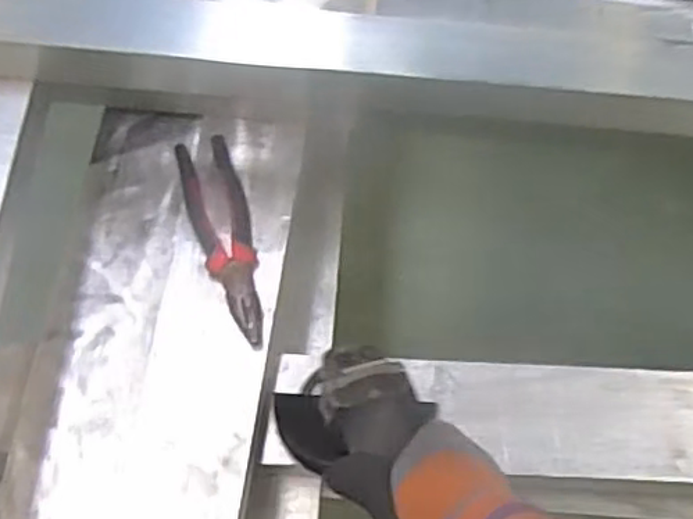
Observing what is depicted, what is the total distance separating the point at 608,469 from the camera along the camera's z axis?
2.368ft

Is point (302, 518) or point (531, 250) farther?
point (531, 250)

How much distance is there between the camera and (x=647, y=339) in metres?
1.498

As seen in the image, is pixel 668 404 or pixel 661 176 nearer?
pixel 668 404

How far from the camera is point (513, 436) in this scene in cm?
73.3

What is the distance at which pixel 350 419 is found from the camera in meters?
0.590

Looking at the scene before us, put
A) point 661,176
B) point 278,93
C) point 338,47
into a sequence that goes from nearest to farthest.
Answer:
1. point 338,47
2. point 278,93
3. point 661,176

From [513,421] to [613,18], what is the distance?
0.361 metres

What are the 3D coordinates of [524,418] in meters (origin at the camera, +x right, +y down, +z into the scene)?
(0.158, 0.142, 0.734)

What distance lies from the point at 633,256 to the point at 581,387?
32.63 inches

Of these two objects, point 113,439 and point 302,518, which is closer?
point 113,439

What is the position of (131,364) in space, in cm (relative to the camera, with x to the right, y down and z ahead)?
(-18.6, 9.1, 71.6)

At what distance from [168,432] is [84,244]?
0.191m

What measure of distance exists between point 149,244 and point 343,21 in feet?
0.867

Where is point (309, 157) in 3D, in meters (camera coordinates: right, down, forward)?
(-0.039, -0.105, 0.854)

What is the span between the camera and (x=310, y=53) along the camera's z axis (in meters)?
0.688

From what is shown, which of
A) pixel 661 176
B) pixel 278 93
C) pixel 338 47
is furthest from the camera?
pixel 661 176

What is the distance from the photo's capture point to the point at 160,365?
713 mm

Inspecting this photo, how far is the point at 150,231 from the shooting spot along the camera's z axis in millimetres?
758

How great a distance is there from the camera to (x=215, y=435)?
0.684 metres

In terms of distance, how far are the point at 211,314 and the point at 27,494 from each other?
0.210 m

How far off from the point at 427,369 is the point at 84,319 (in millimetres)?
309

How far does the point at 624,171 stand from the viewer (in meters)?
1.475
